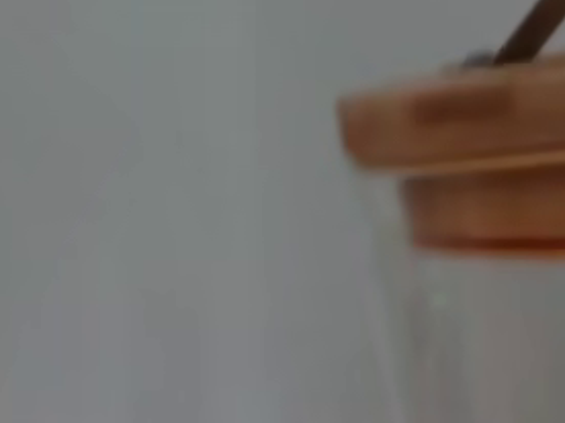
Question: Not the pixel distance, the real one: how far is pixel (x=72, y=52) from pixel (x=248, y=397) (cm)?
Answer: 20.9 centimetres

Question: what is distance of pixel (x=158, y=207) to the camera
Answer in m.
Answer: 0.650 metres

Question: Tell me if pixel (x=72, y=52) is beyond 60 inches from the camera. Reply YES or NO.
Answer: NO

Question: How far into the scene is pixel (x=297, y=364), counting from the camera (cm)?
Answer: 61.1 centimetres

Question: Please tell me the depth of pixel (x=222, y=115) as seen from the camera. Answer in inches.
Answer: 23.9 inches

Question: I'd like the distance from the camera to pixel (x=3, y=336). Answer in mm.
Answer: 764 millimetres

